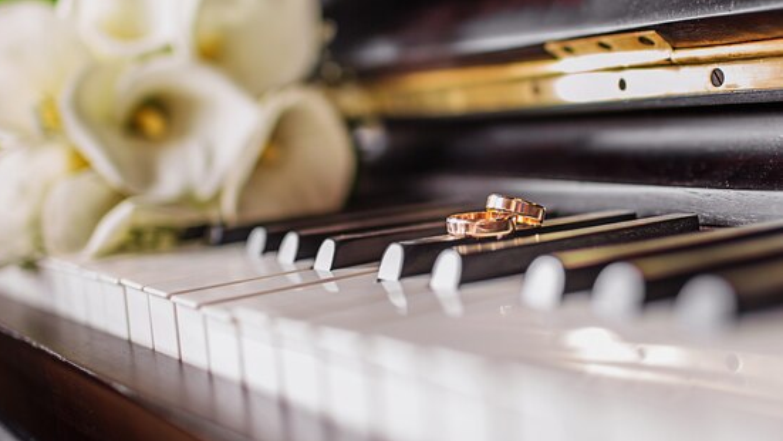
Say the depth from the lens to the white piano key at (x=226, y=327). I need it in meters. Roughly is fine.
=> 0.37m.
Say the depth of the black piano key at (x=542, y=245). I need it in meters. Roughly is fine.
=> 0.39m.
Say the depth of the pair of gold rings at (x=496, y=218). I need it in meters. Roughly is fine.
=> 0.40m.
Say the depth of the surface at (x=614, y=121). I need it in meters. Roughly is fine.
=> 0.49m.
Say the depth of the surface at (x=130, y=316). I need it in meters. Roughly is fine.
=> 0.43m.
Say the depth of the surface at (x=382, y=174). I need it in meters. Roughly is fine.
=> 0.62m.
